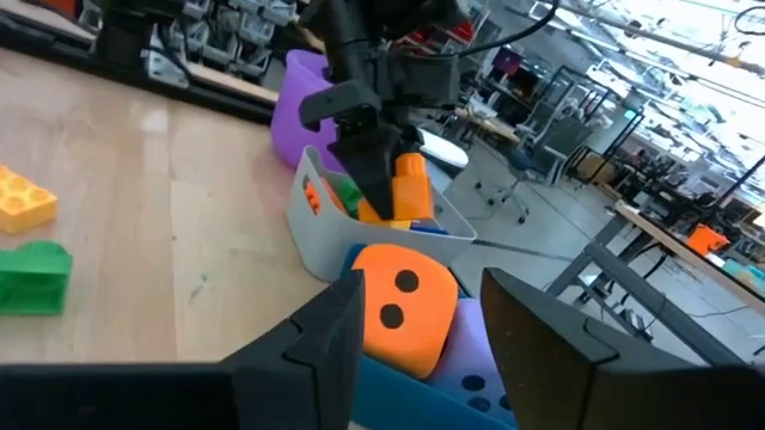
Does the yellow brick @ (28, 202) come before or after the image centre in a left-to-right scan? Before.
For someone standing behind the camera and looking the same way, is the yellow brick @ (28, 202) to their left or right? Left.
